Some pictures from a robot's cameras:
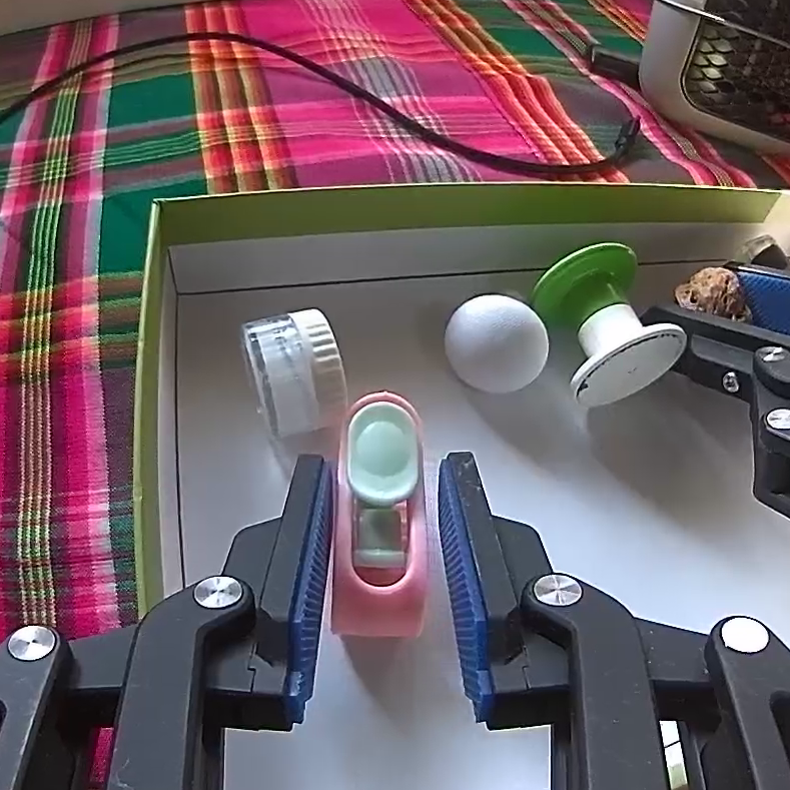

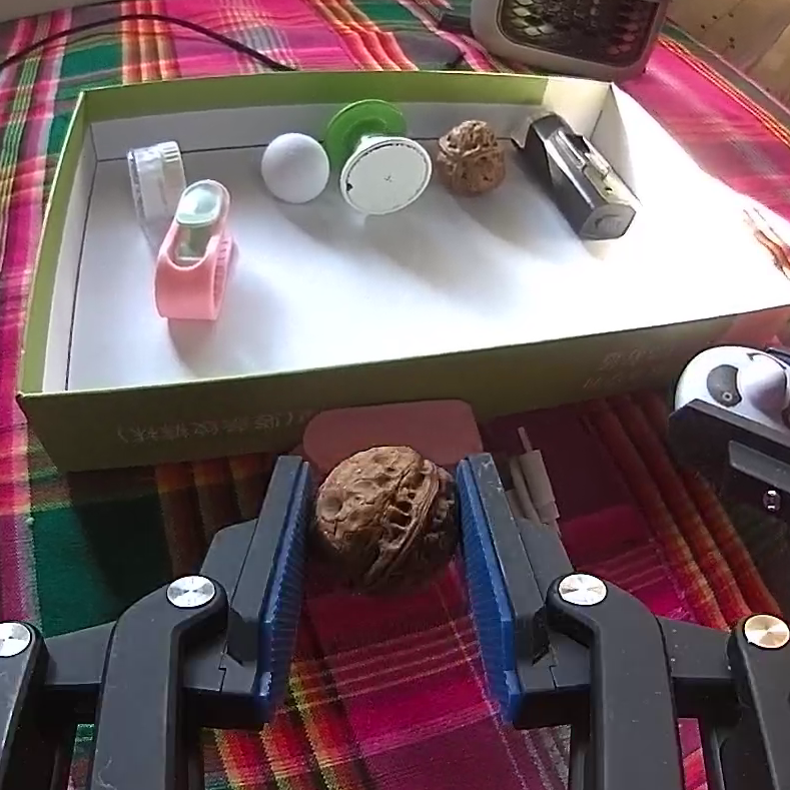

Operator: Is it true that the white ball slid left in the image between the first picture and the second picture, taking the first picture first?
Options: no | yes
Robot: yes
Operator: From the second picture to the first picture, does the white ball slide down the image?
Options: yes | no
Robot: yes
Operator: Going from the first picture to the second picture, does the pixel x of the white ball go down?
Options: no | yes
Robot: yes
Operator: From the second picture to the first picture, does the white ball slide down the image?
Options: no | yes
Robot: yes
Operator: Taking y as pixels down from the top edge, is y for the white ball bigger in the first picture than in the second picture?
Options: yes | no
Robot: yes
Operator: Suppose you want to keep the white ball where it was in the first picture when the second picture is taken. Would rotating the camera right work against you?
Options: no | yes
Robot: yes
